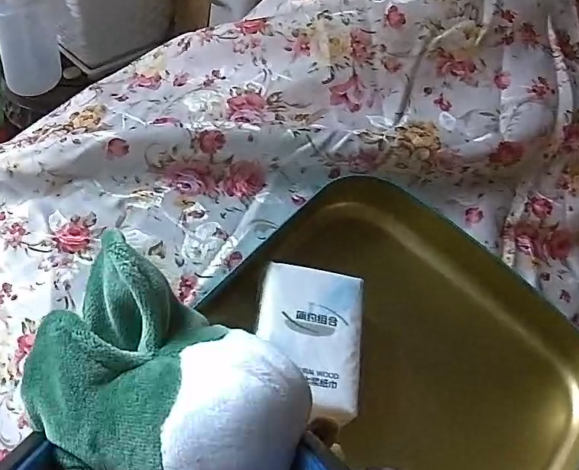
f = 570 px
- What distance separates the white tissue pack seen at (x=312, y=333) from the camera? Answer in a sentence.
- The white tissue pack seen at (x=312, y=333) lies at roughly 267 millimetres from the camera.
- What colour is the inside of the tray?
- Gold
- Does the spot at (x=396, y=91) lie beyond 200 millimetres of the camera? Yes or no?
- Yes
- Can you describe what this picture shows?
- A shiny tray holding a small white packet rests on flower-patterned fabric, with a soft plush item in the foreground.
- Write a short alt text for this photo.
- A green and white plush item sits beside a small packet in a tray on floral fabric.
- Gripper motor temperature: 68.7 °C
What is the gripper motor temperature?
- 68.7 °C
